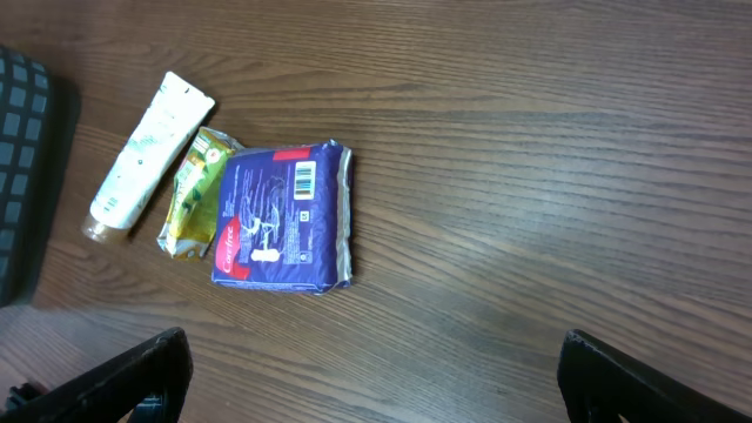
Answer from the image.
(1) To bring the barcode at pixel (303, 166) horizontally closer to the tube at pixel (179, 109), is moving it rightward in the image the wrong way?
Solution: Yes.
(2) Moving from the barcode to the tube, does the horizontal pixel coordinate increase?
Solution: No.
